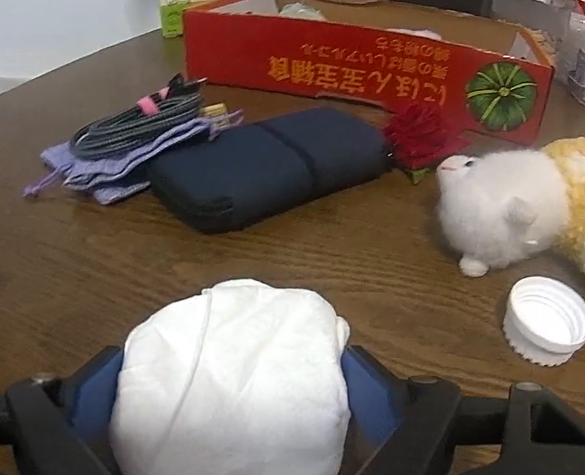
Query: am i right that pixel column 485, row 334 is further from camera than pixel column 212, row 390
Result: Yep
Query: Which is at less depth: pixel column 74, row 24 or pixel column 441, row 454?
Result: Pixel column 441, row 454
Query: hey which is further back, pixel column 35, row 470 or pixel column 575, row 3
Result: Pixel column 575, row 3
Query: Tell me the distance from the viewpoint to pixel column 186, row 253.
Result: 8.9 inches
